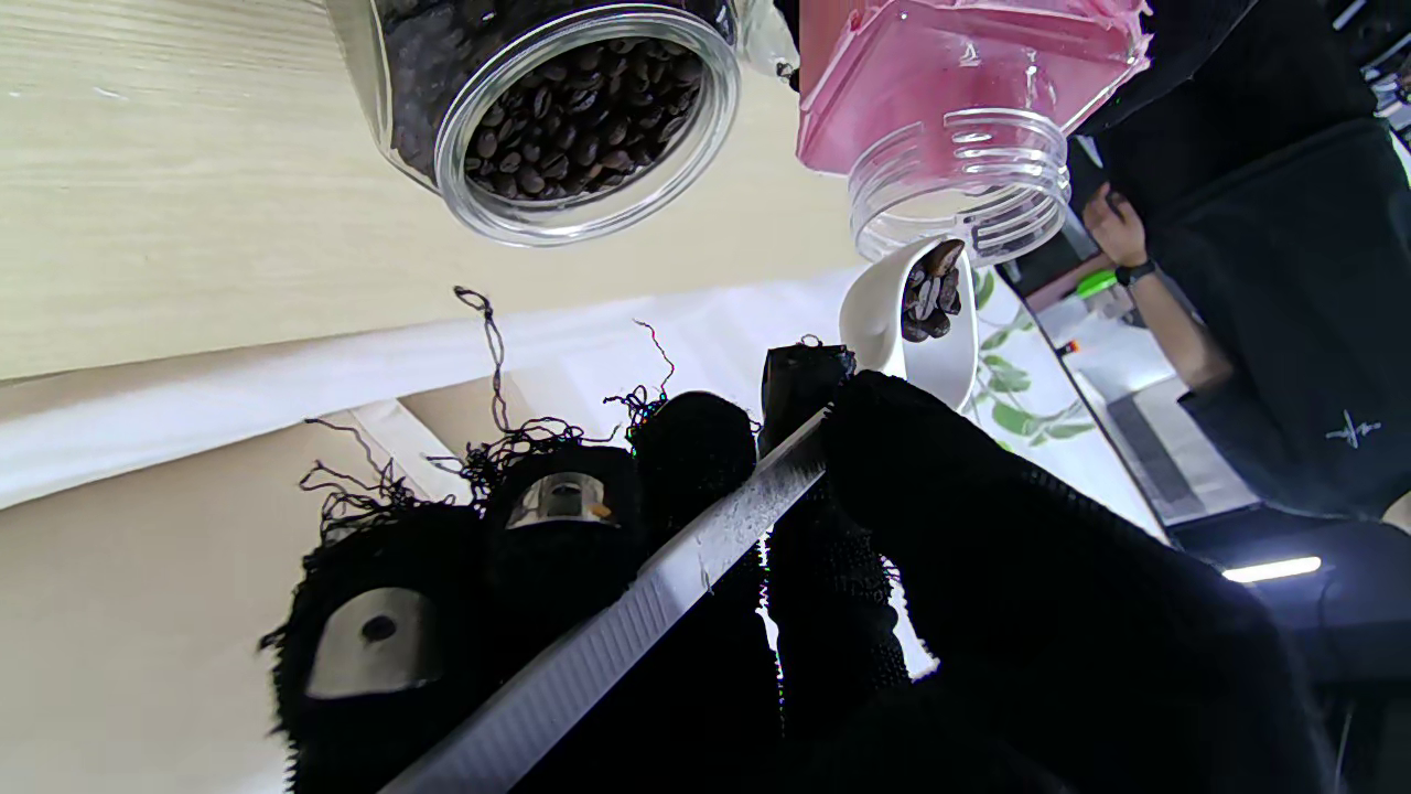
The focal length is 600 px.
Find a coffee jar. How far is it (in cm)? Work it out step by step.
Position in the image: (551, 106)
Edges: (369, 123), (731, 123)
Apparent span = 731 − 369 = 362 px
Actual span ≈ 10.8 cm
Depth = focal length × actual span / apparent span = 600 × 10.8 / 362 = 17.9 cm
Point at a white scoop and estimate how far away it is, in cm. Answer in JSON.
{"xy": [928, 367], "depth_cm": 14.2}
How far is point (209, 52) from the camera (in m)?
0.240
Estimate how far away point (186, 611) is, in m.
0.337
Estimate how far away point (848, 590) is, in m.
0.105
